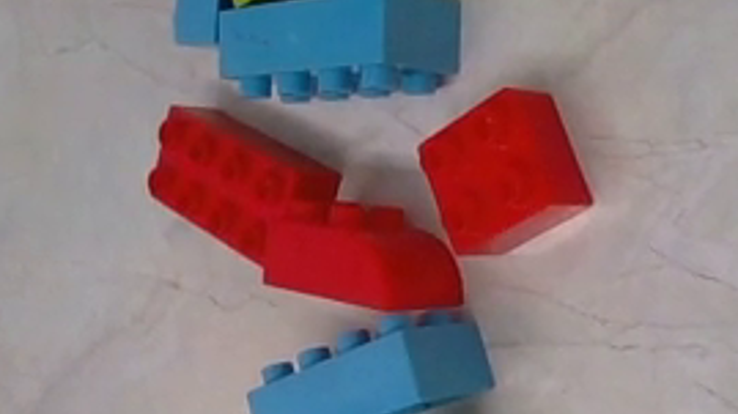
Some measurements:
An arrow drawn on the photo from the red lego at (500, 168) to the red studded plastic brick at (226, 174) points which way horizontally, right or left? left
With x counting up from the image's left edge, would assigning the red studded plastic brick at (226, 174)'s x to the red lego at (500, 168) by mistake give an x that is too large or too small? too small
